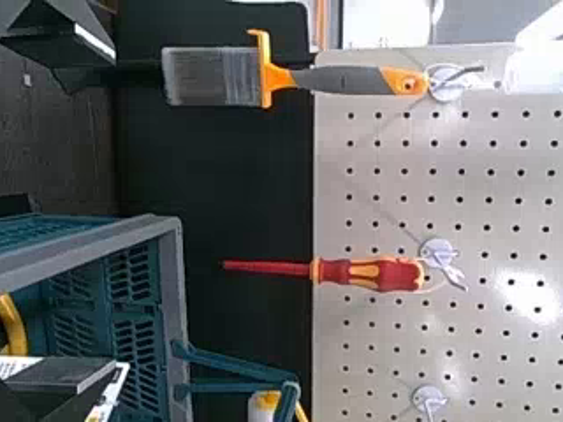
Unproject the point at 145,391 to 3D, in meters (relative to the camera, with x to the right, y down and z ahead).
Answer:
(-0.134, 0.180, 0.383)

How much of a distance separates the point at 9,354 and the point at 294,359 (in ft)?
0.96

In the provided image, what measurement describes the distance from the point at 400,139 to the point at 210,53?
0.20 m

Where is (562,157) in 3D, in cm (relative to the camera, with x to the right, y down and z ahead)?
(27.9, -5.4, 36.0)

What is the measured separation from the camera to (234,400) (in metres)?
0.50

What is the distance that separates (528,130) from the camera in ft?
1.19

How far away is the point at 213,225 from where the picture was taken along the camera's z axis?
47.2 centimetres

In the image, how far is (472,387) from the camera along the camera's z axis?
413mm

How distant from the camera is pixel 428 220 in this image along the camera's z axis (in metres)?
0.40

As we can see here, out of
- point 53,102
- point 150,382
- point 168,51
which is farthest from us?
point 53,102

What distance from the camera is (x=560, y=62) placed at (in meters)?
0.27

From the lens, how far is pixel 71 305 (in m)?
0.39

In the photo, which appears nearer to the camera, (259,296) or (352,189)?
(352,189)

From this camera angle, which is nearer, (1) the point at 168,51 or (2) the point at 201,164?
(1) the point at 168,51

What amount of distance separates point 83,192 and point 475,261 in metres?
0.46

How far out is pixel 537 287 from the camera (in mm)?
383

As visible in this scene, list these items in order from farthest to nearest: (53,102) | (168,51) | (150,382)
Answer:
1. (53,102)
2. (150,382)
3. (168,51)

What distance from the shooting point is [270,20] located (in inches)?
19.06

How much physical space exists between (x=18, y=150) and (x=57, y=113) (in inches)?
2.62

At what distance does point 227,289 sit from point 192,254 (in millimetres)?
62

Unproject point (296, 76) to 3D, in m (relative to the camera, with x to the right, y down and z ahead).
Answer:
(0.014, -0.117, 0.332)

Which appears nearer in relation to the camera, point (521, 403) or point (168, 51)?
point (168, 51)

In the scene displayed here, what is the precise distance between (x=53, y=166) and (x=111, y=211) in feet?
0.34
